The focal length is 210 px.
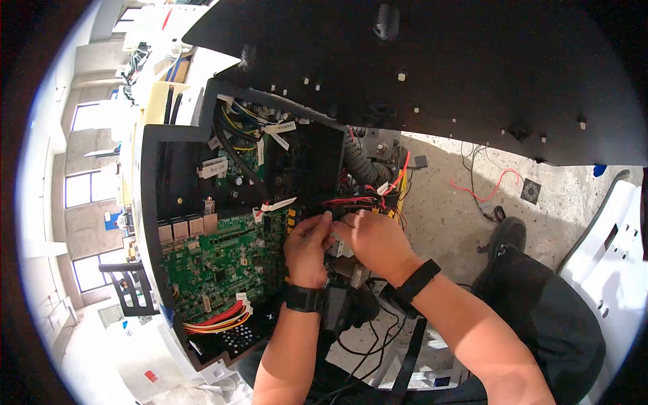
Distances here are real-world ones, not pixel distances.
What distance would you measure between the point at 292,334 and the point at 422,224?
477mm

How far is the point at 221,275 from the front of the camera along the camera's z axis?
0.698ft

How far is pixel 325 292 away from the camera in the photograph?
27.3cm

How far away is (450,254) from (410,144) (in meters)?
0.35

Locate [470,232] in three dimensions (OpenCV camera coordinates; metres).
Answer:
(0.373, 0.053, 0.507)

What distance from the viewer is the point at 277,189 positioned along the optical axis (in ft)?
1.02

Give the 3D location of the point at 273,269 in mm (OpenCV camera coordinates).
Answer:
(-116, 99, 347)

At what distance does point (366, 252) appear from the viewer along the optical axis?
0.26m

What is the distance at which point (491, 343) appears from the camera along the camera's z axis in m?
0.15

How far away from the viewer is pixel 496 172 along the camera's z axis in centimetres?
44.6

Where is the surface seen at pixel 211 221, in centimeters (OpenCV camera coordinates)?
(-12.3, 0.7, 17.5)

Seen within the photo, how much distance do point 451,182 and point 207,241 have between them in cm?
57.6

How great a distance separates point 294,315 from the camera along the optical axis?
0.26 m

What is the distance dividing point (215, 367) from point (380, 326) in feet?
2.61

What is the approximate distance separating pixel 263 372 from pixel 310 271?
0.597 ft

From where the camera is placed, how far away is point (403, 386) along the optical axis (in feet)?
1.02

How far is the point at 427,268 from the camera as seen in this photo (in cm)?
24.0

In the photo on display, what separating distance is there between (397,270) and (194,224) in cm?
24.5
